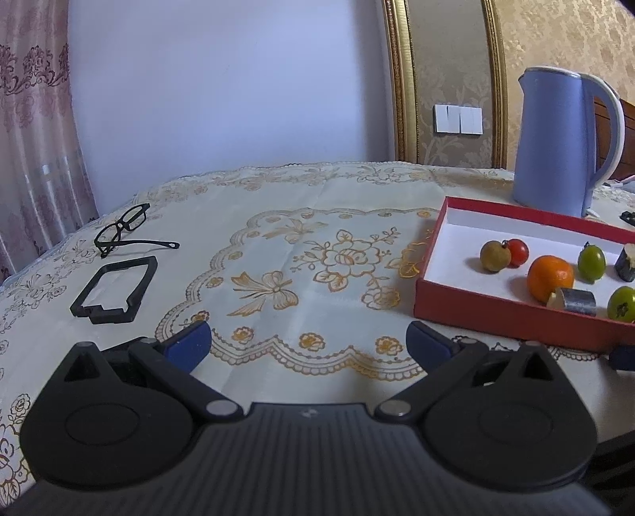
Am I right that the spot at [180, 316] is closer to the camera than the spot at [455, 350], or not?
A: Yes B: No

B

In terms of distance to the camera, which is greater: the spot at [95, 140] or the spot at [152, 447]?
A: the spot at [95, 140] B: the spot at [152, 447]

A

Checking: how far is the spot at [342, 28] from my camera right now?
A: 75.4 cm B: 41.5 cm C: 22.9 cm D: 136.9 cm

A

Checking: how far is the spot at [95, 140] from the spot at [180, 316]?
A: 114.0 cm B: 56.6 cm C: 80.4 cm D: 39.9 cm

A

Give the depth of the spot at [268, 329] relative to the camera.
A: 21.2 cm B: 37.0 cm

A

